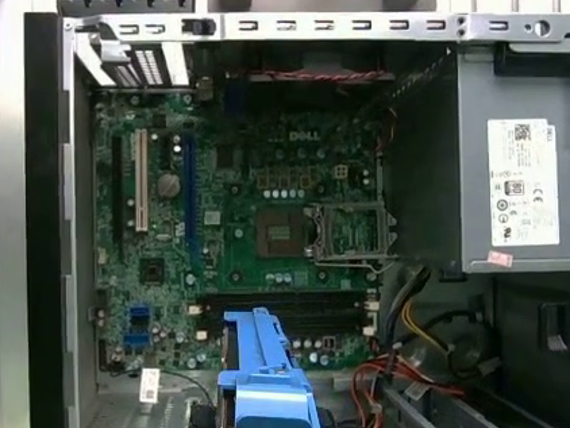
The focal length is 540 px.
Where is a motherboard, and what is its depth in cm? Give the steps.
Position in the image: (241, 200)
Opposite edges: (96, 230), (390, 225)
Size in the image = √((390 − 96)² + (230 − 225)²) = 294 px
Physical size ≈ 24.7 cm
Depth = focal length × physical size ÷ size in the image = 540 × 24.7 ÷ 294 = 45.4 cm
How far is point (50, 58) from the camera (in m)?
0.303
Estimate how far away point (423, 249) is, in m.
0.383
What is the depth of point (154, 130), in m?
0.459
